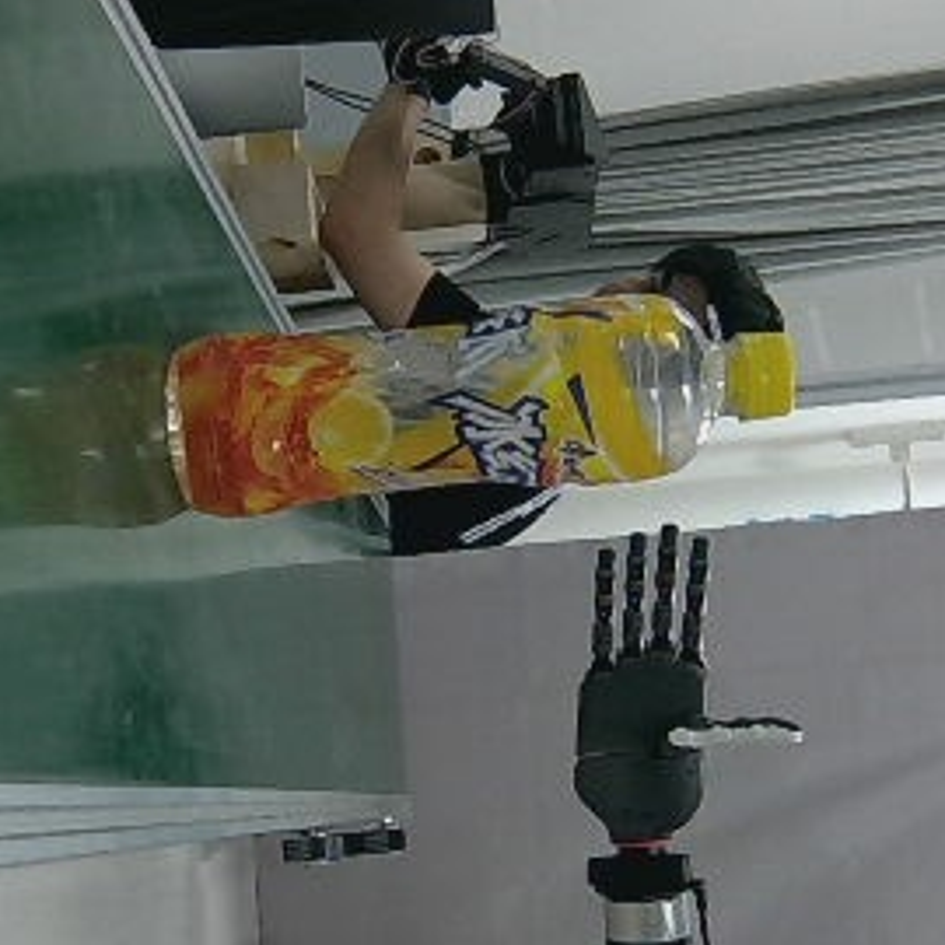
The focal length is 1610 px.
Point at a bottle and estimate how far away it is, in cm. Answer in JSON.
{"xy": [379, 418], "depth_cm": 56.8}
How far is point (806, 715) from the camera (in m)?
1.75
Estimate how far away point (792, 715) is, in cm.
174.7
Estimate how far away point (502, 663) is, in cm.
178.5
